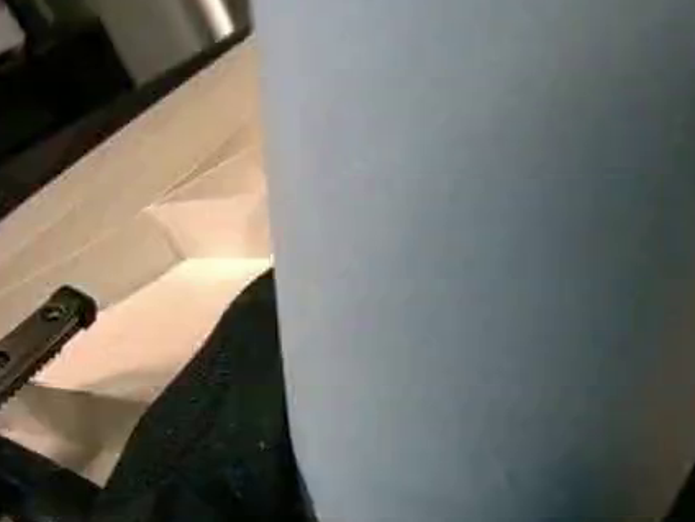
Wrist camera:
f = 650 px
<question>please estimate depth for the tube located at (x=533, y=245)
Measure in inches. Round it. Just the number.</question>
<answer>2</answer>
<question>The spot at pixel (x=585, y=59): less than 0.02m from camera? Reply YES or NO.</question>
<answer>NO</answer>
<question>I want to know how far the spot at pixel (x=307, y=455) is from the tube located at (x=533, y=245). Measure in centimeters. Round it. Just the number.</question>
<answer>4</answer>
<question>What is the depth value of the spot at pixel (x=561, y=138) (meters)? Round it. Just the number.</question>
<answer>0.04</answer>
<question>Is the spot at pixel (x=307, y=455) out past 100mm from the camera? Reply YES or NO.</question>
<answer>NO</answer>
